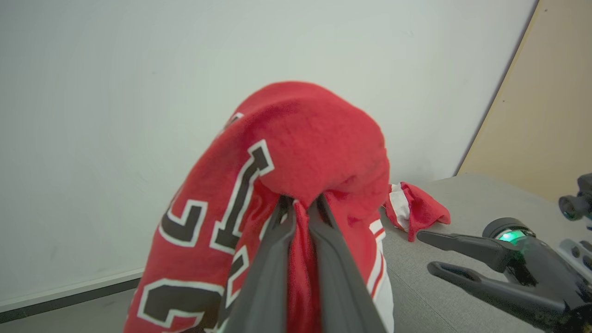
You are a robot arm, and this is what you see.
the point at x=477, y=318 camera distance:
391mm
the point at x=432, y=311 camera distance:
418mm
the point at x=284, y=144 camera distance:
91mm
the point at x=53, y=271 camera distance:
536mm
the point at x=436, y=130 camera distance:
1212mm
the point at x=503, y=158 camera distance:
1279mm
